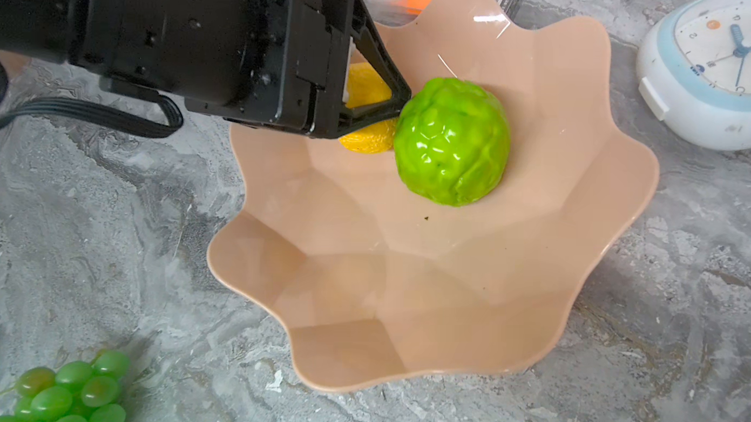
[request] What's the depth to the bumpy green ball at (452, 140)?
[reply] 20.1 cm.
[request] The bumpy green ball at (452, 140): how wide?
[reply] 6.8 cm.
